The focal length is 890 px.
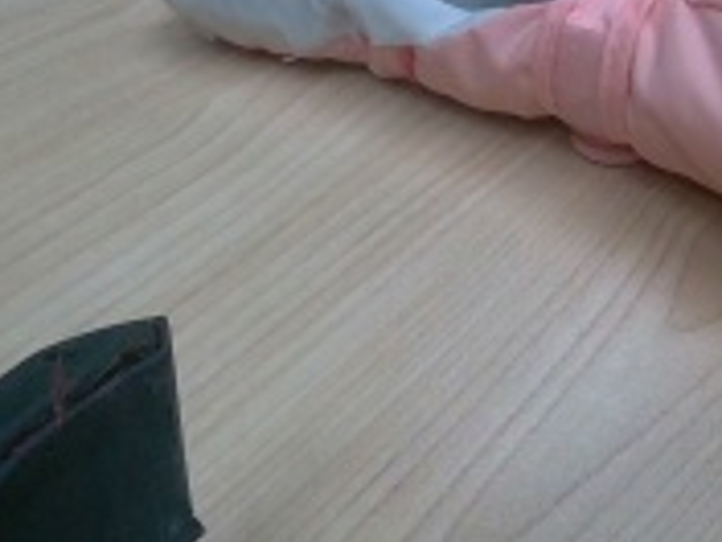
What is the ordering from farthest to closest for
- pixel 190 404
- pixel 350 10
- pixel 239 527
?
pixel 350 10, pixel 190 404, pixel 239 527

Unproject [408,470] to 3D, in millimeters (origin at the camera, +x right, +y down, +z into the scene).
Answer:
(8, 32, 141)

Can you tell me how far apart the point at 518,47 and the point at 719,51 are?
4.4cm

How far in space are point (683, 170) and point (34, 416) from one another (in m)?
0.128

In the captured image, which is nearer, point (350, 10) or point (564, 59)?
point (564, 59)

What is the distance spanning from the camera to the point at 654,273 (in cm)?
15.9

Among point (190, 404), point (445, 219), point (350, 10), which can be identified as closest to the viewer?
point (190, 404)

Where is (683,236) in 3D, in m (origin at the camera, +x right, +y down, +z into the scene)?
(0.062, -0.007, 0.163)

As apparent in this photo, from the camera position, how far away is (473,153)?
19.5 centimetres

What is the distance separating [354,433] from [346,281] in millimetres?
36

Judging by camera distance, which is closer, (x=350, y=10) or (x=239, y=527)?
(x=239, y=527)

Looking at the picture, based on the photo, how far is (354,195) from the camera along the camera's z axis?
7.61 inches

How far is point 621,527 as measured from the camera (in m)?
0.125

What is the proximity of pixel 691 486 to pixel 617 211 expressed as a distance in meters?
0.064

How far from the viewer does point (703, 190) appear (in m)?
0.171

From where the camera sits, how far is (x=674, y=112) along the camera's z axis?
0.503 feet

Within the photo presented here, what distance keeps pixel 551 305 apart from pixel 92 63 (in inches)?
6.06

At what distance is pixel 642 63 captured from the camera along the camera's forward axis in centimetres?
15.9

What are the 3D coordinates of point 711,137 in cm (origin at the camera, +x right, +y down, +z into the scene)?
(6.1, -2.3, 14.8)

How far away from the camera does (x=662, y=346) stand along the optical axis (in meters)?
0.146

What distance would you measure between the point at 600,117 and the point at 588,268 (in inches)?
1.24

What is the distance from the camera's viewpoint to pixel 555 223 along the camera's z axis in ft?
0.569

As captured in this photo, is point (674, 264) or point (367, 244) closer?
point (674, 264)
